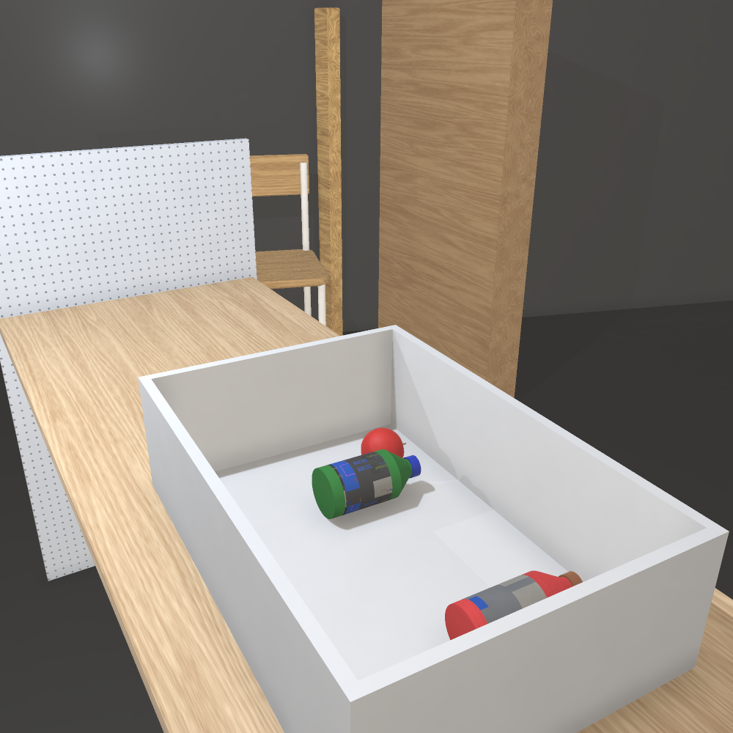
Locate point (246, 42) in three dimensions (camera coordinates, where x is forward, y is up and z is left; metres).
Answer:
(2.948, 1.274, 0.471)

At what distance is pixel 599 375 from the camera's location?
10.239ft

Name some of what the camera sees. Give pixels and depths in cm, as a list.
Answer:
- bottle [361,481]: 97.3 cm

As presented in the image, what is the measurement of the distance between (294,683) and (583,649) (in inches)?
9.87

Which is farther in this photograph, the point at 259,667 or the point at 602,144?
the point at 602,144

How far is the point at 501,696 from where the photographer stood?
0.61 metres

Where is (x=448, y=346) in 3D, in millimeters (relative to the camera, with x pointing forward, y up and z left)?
(2901, 78, -316)

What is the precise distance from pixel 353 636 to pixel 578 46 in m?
3.11

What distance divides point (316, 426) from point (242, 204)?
2.925 feet

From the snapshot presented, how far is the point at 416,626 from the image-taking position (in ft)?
2.68

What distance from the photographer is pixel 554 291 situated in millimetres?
3715

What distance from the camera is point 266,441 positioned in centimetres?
112.0

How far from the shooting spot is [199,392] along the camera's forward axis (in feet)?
3.40

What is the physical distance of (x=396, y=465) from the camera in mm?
1000

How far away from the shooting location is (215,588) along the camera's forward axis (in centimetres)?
83.8

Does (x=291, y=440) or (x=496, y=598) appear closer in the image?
(x=496, y=598)

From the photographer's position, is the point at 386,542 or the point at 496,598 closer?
the point at 496,598

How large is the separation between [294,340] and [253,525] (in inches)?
25.04
